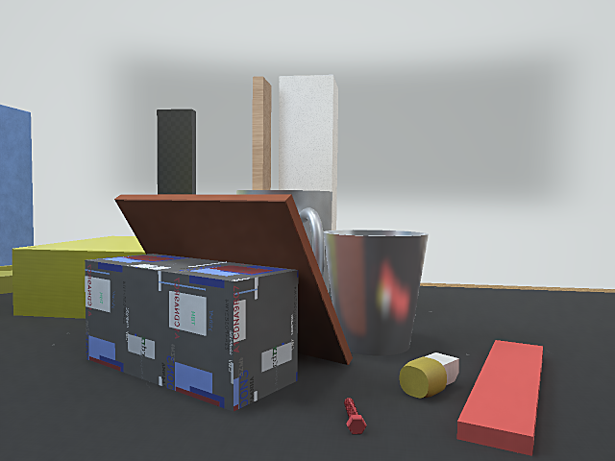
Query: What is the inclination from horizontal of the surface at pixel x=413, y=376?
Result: ~90°
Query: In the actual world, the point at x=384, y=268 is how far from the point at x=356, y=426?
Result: ~12.6 cm
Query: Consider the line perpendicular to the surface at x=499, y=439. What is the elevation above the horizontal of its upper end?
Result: ~0°
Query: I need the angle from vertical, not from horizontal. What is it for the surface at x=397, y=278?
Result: ~8°
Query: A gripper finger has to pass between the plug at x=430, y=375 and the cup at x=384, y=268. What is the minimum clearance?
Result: ~4.7 cm
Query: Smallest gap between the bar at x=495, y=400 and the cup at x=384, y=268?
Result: ~5.5 cm
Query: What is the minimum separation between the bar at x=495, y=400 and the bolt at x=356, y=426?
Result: ~4.1 cm
